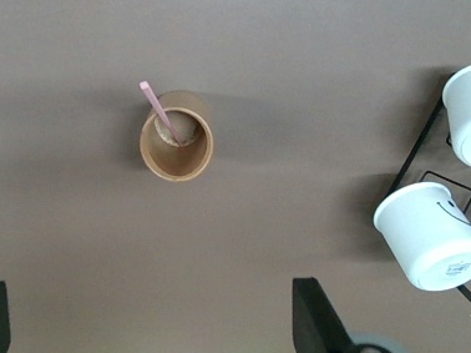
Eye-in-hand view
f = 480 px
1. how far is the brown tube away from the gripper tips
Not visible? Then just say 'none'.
17.6 inches
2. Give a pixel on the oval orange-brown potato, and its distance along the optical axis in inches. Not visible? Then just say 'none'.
none
